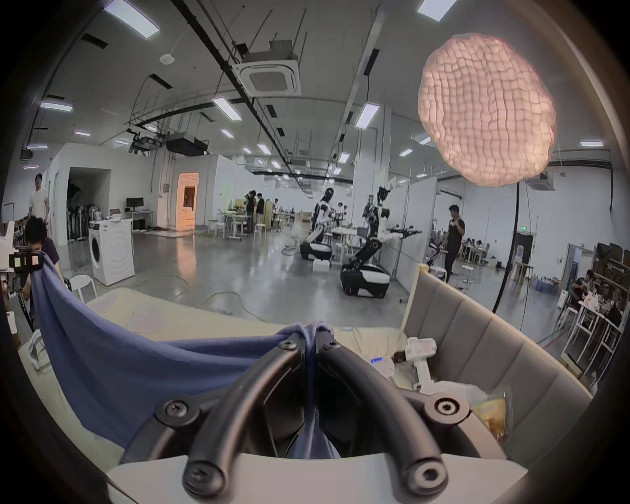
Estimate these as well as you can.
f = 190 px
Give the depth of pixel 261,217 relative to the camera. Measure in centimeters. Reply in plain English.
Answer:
From where the picture was taken, pixel 261,217 is about 639.7 centimeters away.
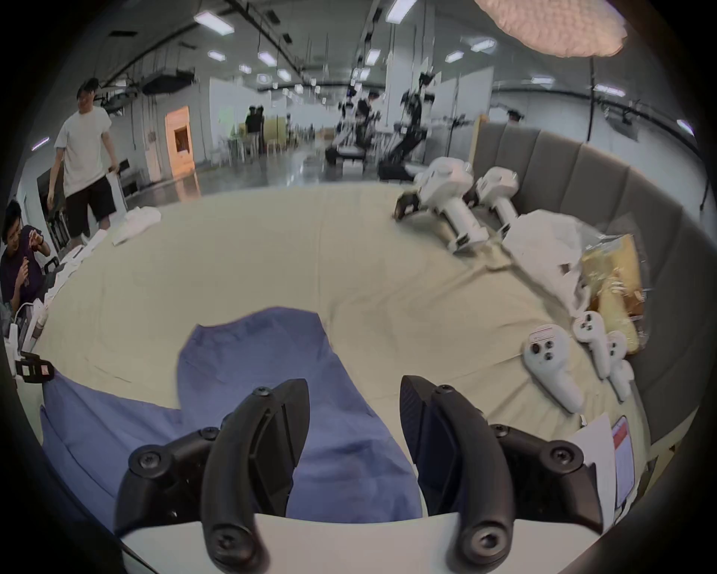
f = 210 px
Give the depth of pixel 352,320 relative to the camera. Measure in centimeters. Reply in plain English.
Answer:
From where the picture was taken, pixel 352,320 is about 26.6 centimeters away.
